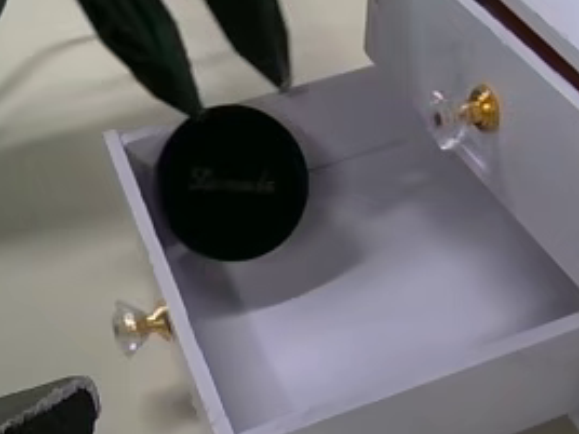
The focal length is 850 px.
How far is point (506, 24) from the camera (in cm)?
25.1
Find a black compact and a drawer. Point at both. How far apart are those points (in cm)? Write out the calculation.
Black compact: at (230, 169), depth ~ 28.7 cm
Drawer: at (411, 331), depth ~ 29.5 cm
Offset in the image plane ~ 8.3 cm
Depth offset = 29.5 - 28.7 = 0.8 cm
Straight-line distance = sqrt(offset in the image plane**2 + depth offset**2) = sqrt(8.3**2 + 0.8**2) = 8.3 cm
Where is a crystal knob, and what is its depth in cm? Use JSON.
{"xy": [132, 322], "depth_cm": 27.2}
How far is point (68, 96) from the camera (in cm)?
40.4
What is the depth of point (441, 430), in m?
0.253
